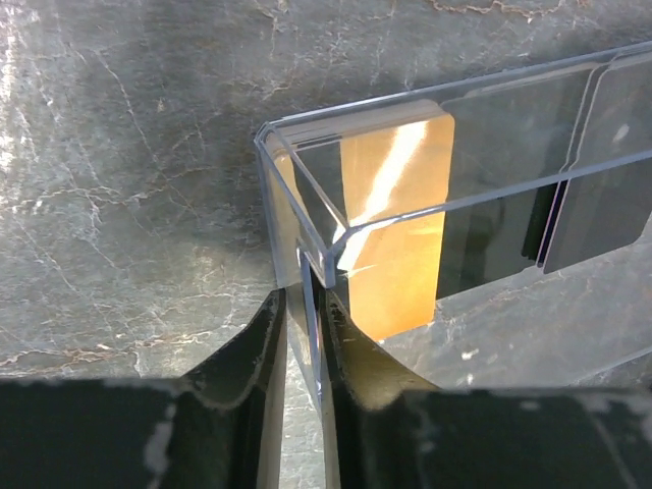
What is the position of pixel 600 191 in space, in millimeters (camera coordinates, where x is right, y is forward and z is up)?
(120, 197, 23)

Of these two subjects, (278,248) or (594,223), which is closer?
(278,248)

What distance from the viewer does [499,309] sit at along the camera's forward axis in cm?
22.9

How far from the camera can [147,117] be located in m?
0.11

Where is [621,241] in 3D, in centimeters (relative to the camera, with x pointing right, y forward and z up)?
(15.1, 23.0, 0.1)

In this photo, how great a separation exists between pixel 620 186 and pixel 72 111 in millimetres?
216

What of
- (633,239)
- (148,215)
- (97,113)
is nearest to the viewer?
(97,113)

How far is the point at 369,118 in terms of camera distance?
0.14 meters

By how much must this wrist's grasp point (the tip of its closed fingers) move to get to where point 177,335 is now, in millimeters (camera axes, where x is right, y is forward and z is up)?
(-47, 11, -14)

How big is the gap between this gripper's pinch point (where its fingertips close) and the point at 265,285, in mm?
20

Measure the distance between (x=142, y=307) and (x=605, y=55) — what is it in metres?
0.18

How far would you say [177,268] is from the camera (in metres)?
0.14

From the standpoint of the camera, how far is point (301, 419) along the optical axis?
0.04 metres

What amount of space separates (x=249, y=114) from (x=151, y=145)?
2.8 cm

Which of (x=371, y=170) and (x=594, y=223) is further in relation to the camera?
(x=594, y=223)

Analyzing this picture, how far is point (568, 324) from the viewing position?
0.871 ft

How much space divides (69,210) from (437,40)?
117mm

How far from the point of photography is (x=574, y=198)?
0.19m

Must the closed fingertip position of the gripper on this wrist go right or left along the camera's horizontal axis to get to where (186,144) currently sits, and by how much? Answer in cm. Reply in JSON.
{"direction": "left", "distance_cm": 3.1}

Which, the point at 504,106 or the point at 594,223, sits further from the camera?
the point at 594,223

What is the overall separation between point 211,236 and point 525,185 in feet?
0.40

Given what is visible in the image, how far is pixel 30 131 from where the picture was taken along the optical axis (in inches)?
4.16

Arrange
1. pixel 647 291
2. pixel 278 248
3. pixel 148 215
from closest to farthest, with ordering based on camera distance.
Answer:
1. pixel 148 215
2. pixel 278 248
3. pixel 647 291

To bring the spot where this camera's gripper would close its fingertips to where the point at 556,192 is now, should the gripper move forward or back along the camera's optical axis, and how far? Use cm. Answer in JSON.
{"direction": "forward", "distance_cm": 3.7}

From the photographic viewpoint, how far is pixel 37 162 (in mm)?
110

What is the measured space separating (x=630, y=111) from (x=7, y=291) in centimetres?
23.0

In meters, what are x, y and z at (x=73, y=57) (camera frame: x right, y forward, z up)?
(-0.059, 0.101, 0.044)
